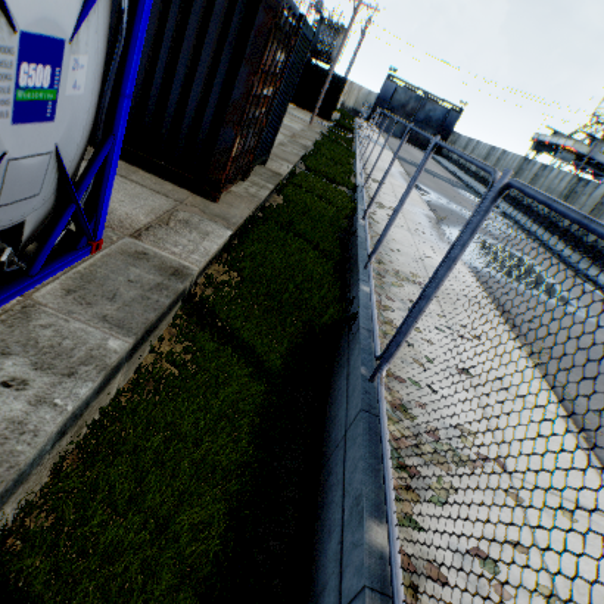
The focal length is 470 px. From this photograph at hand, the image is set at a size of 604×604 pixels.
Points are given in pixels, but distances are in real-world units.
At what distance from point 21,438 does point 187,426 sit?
1703 mm

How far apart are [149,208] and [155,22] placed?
2797 mm

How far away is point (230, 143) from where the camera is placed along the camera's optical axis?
7718 mm

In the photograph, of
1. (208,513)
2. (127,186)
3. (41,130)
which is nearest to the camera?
(41,130)

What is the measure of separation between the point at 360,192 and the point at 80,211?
39.5 feet

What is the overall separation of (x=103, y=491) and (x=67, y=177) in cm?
246

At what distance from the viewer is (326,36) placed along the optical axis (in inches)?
1773

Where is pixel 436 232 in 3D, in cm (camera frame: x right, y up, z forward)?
(388, 194, 1493)

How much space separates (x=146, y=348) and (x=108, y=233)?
1676mm

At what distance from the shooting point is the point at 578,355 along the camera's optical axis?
33.4 feet

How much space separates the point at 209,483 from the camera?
3733 millimetres

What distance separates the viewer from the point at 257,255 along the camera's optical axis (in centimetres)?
692

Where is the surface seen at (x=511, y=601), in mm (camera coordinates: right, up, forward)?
(1394, -2009, 3065)

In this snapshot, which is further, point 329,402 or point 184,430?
point 329,402

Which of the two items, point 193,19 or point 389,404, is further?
point 193,19

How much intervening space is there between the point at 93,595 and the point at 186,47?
7309 millimetres

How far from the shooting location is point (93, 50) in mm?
3603

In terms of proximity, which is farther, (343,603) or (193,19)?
(193,19)

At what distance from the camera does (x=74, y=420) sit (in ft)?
9.88

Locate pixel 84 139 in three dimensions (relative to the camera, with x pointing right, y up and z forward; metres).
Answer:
(-1.87, 1.36, 4.07)

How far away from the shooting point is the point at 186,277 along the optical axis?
5204mm

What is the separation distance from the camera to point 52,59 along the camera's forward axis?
3.04 m

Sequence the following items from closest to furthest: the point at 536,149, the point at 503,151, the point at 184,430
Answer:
the point at 184,430, the point at 503,151, the point at 536,149
